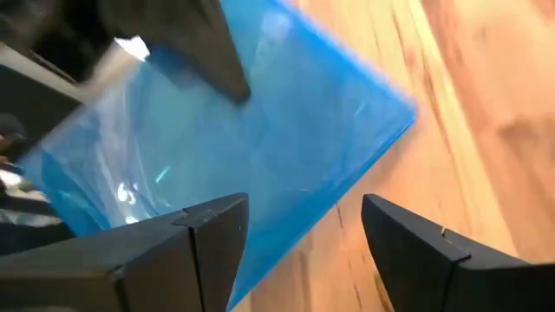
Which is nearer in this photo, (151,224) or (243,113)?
(151,224)

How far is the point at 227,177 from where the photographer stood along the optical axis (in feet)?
0.56

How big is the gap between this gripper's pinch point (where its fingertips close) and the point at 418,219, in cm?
4.1

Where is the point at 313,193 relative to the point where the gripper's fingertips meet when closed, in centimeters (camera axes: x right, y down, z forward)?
(0.9, 0.3, 5.8)

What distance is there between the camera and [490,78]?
142 millimetres

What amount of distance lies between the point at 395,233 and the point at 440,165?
0.08 meters

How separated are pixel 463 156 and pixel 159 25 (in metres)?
0.17

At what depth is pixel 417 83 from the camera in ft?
0.54

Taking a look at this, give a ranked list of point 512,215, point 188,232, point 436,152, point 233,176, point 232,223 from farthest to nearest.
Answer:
1. point 233,176
2. point 436,152
3. point 512,215
4. point 232,223
5. point 188,232

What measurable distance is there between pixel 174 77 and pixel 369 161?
0.13 metres

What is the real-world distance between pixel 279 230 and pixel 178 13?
0.445 feet

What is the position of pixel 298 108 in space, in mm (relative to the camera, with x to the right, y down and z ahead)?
(11, -30, 177)

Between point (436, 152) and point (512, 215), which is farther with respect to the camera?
point (436, 152)

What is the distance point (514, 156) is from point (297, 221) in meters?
0.11

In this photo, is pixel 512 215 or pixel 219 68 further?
pixel 219 68

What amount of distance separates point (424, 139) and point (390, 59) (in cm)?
6.3

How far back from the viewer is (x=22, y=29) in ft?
0.48

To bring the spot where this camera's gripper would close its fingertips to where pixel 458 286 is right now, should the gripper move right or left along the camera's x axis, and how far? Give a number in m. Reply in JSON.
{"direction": "right", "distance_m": 0.025}

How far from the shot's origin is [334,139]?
0.17m

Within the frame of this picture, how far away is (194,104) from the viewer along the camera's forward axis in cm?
17.8

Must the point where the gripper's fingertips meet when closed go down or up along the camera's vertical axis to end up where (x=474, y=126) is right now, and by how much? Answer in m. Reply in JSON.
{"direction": "up", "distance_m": 0.034}

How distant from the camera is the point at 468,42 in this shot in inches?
6.13

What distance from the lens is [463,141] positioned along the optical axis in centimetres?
13.7

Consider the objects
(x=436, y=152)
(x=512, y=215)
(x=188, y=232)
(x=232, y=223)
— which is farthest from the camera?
(x=436, y=152)

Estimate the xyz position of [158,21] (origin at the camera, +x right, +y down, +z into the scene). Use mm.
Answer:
(-66, -73, 150)

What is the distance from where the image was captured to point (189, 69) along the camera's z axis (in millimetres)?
179

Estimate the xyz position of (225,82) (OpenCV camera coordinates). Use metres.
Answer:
(-0.031, -0.041, 0.156)
